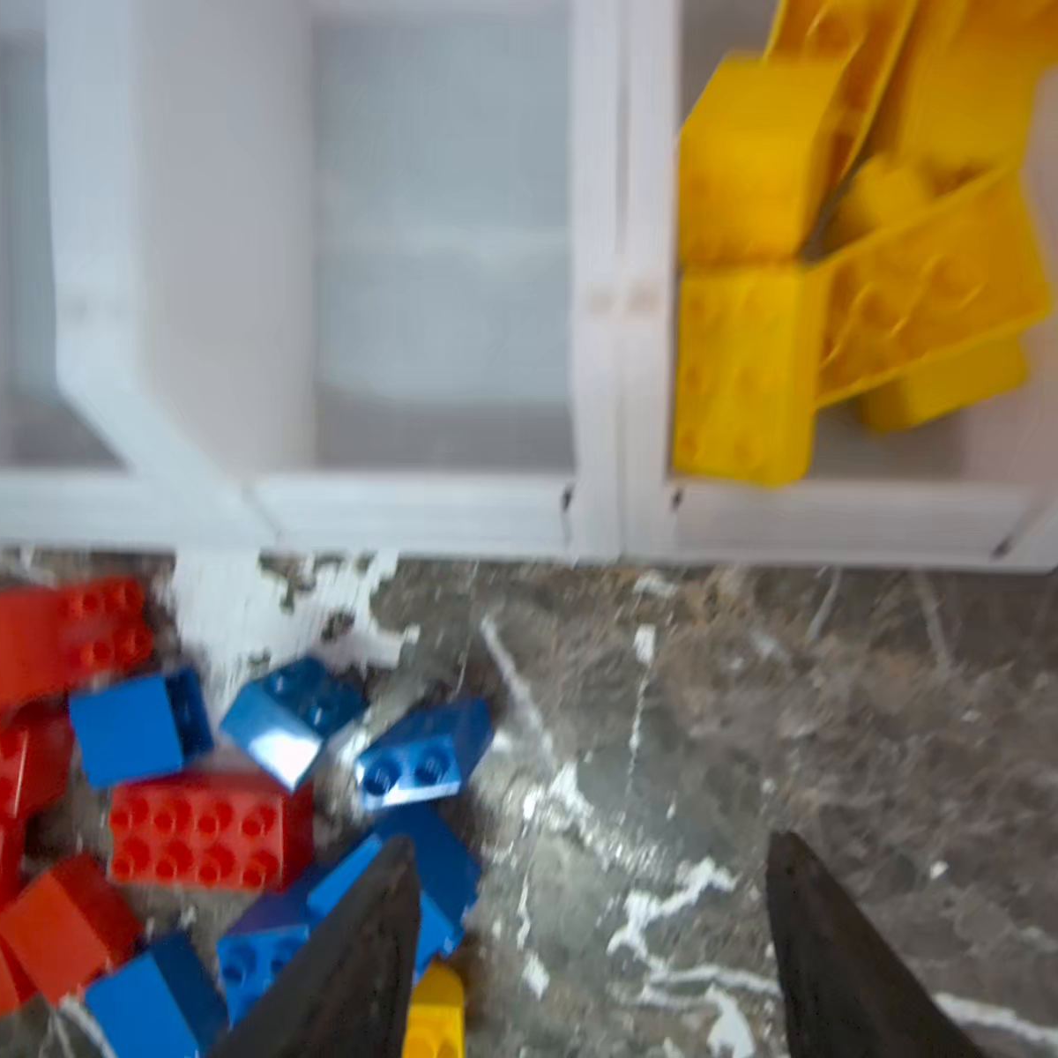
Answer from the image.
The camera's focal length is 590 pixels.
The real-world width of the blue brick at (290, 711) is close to 30 millimetres.
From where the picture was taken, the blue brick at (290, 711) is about 188 millimetres away.
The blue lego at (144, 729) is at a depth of 209 millimetres.
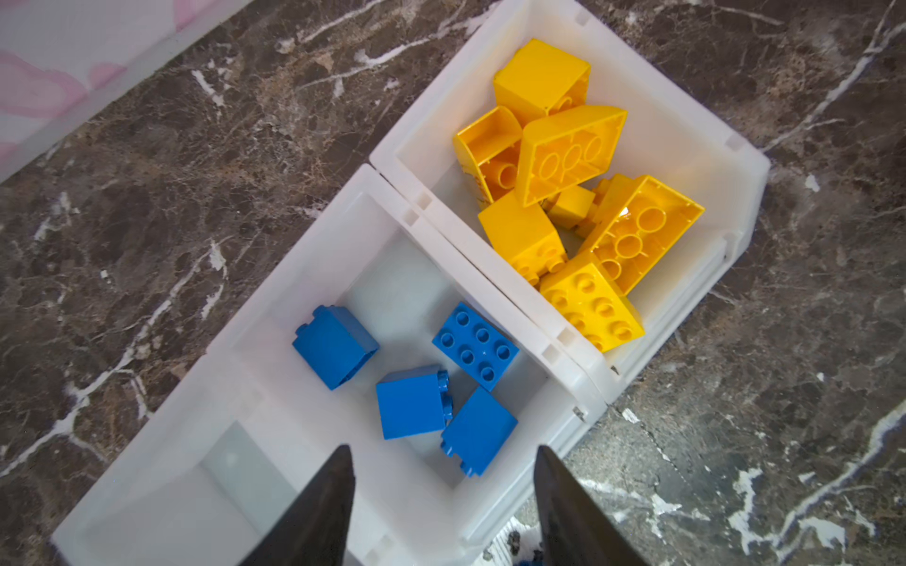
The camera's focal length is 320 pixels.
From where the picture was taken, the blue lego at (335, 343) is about 196 millimetres away.
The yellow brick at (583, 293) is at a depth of 164 millimetres.
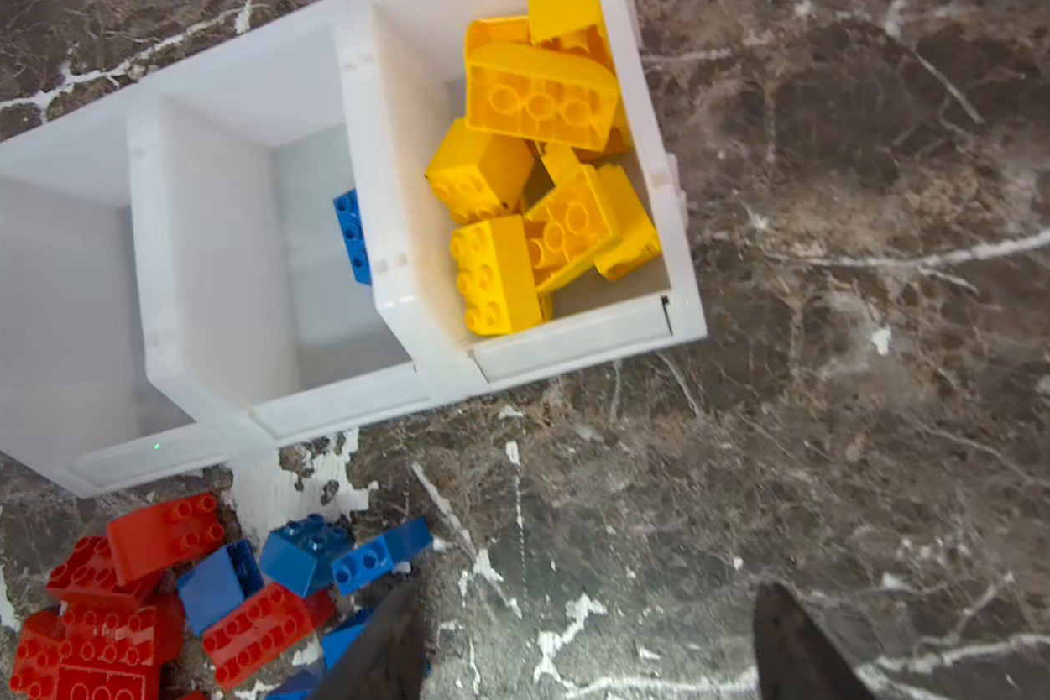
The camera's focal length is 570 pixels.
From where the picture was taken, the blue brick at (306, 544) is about 292 millimetres away.
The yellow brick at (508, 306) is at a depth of 250 millimetres.
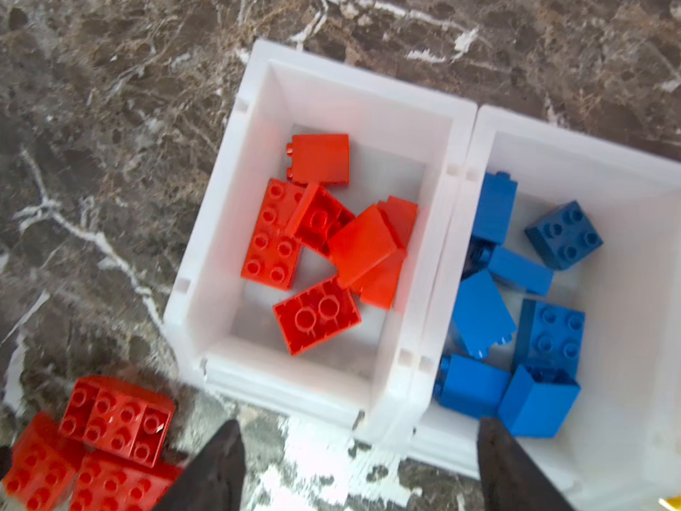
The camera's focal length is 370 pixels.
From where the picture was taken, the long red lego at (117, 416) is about 227 millimetres away.
